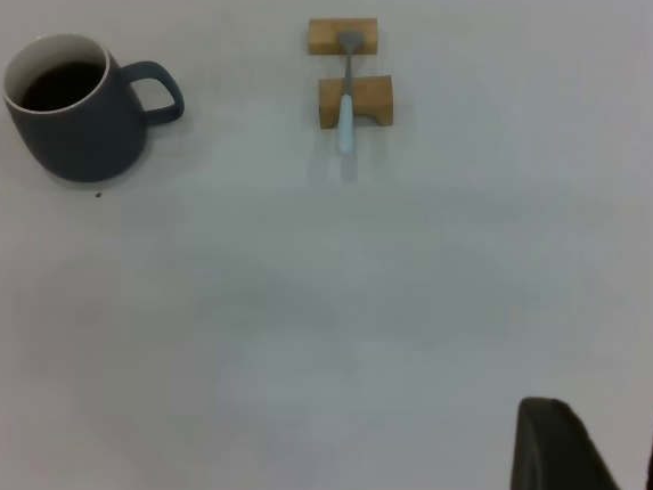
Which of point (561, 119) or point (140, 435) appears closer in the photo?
point (140, 435)

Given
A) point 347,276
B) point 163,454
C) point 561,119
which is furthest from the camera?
point 561,119

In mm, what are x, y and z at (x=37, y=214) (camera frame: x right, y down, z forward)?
(-228, -24, 553)

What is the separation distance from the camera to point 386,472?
44.3 cm

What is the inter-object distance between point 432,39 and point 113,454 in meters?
0.434

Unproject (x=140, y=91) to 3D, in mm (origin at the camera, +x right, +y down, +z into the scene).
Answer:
(-162, -134, 612)

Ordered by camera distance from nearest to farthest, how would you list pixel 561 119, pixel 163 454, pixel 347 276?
pixel 163 454, pixel 347 276, pixel 561 119

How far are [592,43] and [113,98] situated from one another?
0.409 metres

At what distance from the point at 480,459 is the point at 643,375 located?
0.127m

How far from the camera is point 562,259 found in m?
0.513

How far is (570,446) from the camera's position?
103 millimetres

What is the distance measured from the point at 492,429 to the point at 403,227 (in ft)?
0.537

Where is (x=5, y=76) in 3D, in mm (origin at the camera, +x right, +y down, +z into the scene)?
(-236, -124, 520)

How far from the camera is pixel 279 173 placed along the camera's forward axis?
56.3cm

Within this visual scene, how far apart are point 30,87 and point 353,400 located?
0.345 m

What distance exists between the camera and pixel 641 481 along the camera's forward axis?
1.423ft

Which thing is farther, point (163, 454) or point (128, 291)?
point (128, 291)

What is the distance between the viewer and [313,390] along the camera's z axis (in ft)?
1.549

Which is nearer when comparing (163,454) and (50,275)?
(163,454)

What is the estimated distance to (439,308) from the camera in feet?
1.633

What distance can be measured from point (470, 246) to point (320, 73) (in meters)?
0.211

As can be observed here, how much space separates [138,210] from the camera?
1.808ft

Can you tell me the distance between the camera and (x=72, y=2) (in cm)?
67.0
